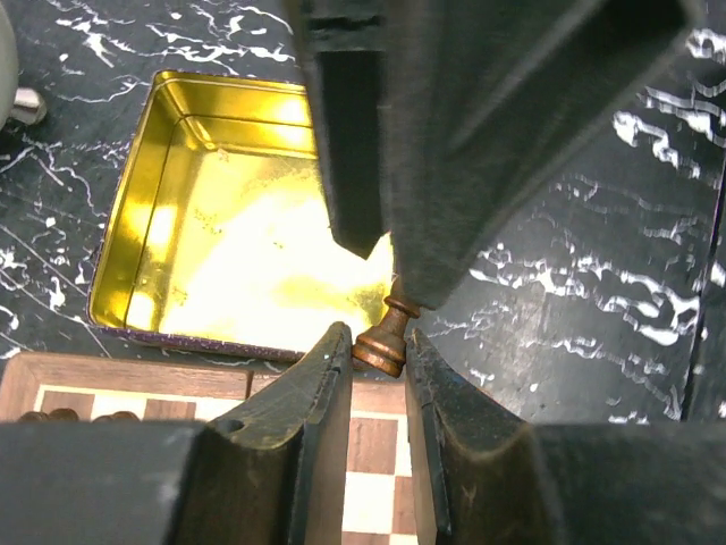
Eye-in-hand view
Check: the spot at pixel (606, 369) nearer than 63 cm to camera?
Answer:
yes
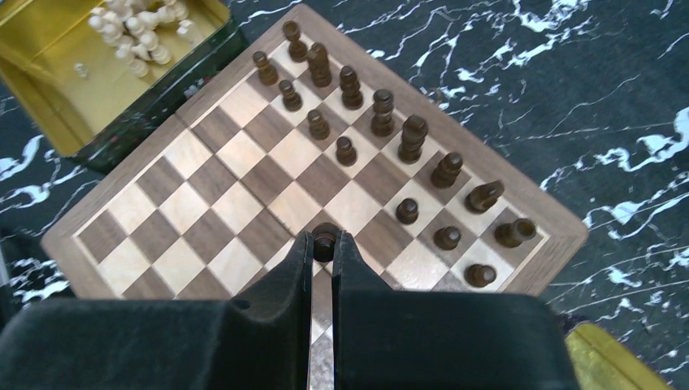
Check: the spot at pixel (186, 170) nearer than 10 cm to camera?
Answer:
no
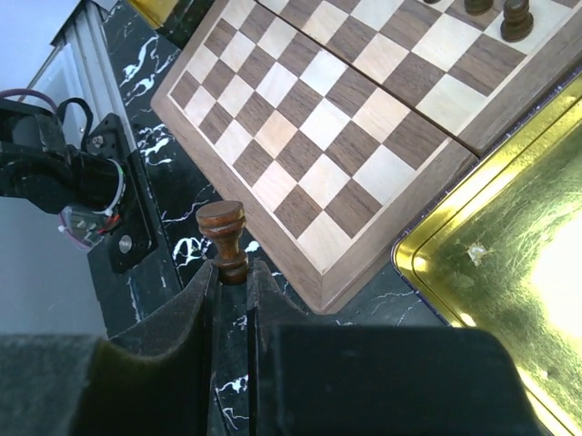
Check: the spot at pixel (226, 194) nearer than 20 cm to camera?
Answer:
no
